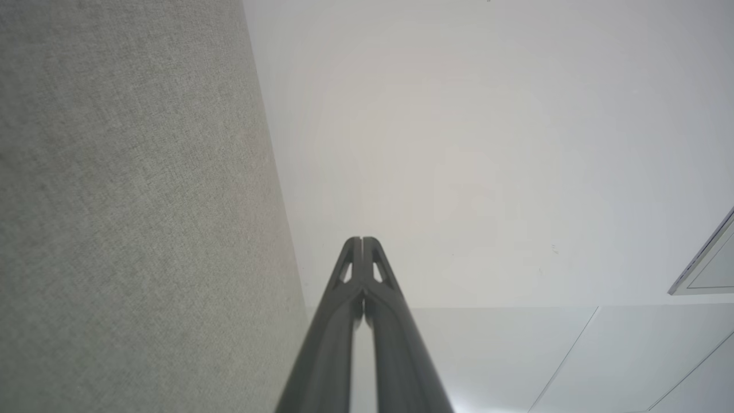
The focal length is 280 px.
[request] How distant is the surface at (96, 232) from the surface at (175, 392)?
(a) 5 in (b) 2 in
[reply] a
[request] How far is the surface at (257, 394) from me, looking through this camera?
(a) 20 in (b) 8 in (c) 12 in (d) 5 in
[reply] c
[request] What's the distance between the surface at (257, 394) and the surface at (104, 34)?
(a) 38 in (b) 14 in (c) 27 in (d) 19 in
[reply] b
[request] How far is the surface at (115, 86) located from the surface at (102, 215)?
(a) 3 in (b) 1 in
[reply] a
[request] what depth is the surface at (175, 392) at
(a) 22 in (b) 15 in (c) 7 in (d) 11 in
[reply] c
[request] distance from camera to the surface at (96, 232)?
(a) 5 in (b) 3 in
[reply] a
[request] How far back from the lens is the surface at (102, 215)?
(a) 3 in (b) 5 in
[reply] b
